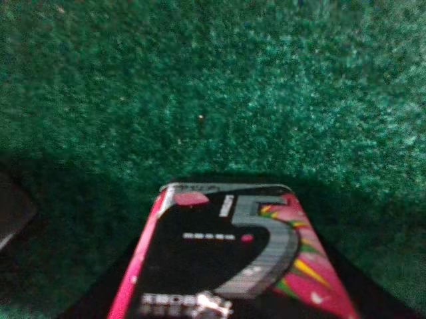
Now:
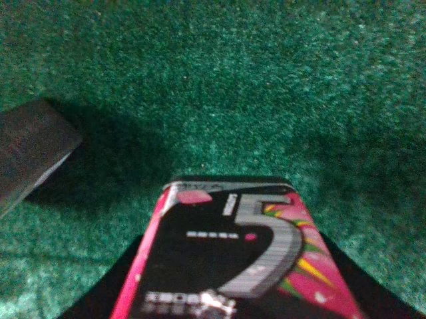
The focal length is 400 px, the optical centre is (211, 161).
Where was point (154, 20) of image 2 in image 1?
[152, 22]
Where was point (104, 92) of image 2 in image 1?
[71, 136]
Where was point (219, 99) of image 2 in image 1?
[257, 153]
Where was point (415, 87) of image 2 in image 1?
out of view
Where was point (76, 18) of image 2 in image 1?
[25, 18]
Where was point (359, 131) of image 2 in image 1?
out of view
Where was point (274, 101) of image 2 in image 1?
[351, 159]
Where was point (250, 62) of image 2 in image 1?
[312, 93]
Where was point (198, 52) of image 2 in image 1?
[224, 76]
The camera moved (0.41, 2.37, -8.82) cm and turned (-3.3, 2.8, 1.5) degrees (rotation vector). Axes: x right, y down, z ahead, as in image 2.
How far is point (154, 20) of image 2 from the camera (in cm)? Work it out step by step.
Match in image 1: (152, 22)
Lens distortion: small
Corrected for the turn = (152, 22) rotated by (3.3, -2.8, -1.5) degrees = (126, -4)
Disparity in x = 126 − 154 = -28 px
Pixels from centre = 126 − 211 = -85 px
Depth = (focal length × move right − pixels from centre × move ahead) / disparity = (400 × 0.41 − (-85) × (-8.82)) / (-28) = (164 − 749.7) / (-28) = -585.7 / (-28) = 20.9 cm
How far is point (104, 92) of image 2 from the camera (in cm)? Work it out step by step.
Match in image 1: (71, 136)
Lens distortion: small
Corrected for the turn = (71, 136) rotated by (3.3, -2.8, -1.5) degrees = (47, 116)
Disparity in x = 47 − 104 = -57 px
Pixels from centre = 47 − 211 = -164 px
Depth = (focal length × move right − pixels from centre × move ahead) / disparity = (400 × 0.41 − (-164) × (-8.82)) / (-57) = (164 − 1446.48) / (-57) = -1282.48 / (-57) = 22.5 cm
